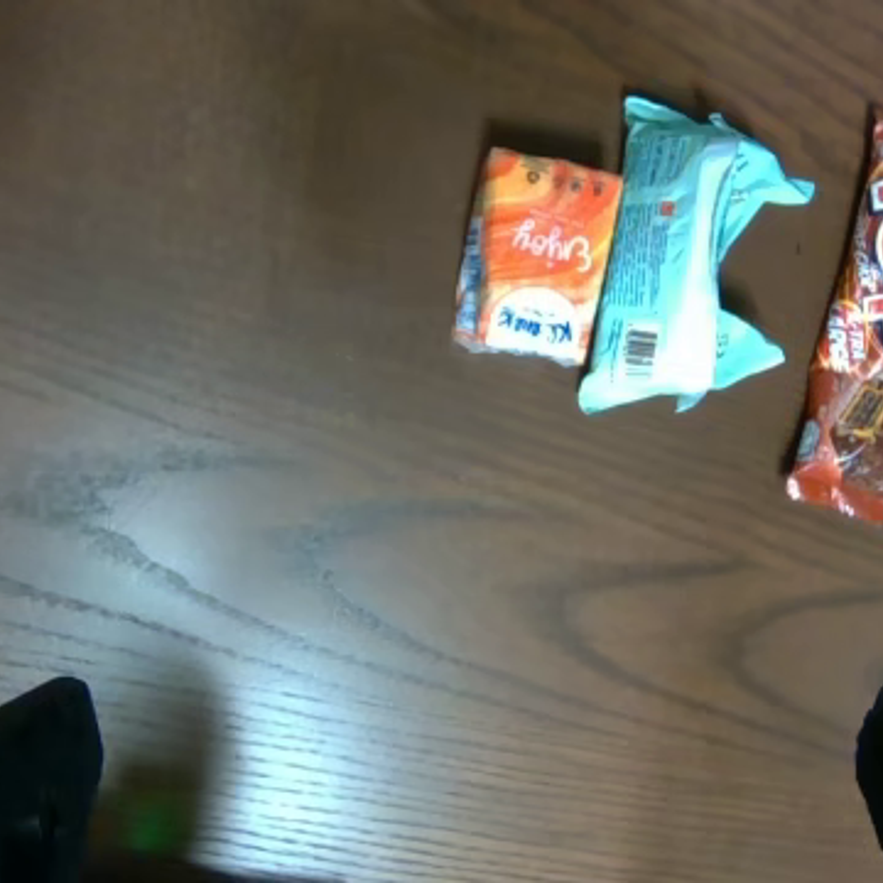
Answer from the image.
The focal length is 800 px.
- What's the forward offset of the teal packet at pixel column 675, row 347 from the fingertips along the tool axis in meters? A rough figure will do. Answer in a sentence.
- It's 0.23 m.
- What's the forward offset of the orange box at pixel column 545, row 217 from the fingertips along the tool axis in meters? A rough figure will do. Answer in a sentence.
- It's 0.23 m.
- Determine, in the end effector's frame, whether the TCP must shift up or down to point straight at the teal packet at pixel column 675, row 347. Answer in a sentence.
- The gripper should go down.
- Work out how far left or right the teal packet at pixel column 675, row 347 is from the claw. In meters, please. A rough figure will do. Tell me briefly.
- About 0.08 m to the right.
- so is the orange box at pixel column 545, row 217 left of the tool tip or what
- no
